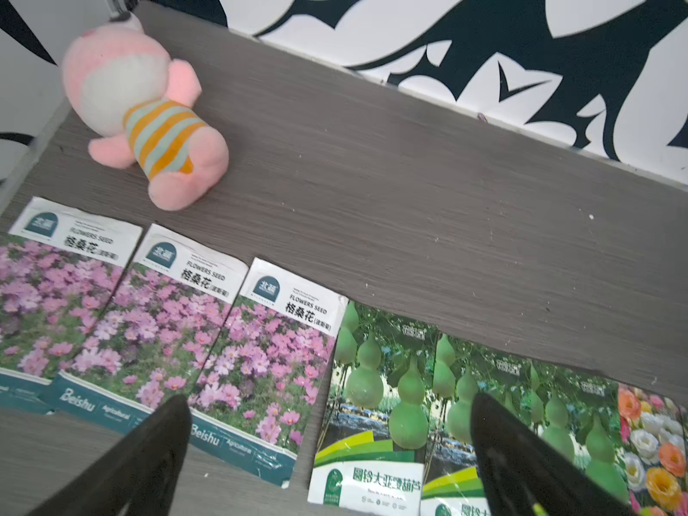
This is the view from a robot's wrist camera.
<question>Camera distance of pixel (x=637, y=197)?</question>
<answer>About 49.1 cm from the camera.</answer>
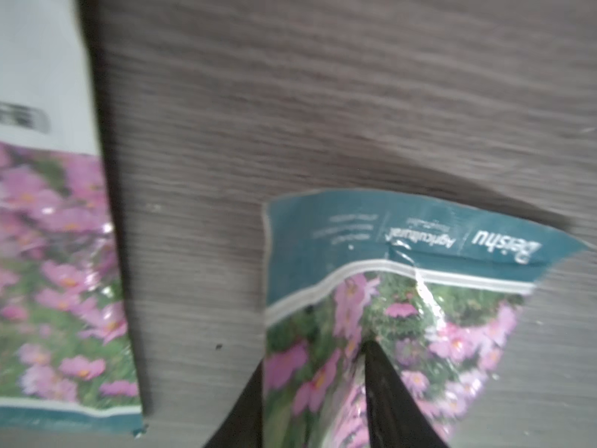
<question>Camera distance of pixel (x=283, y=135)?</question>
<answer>About 6.6 cm from the camera.</answer>
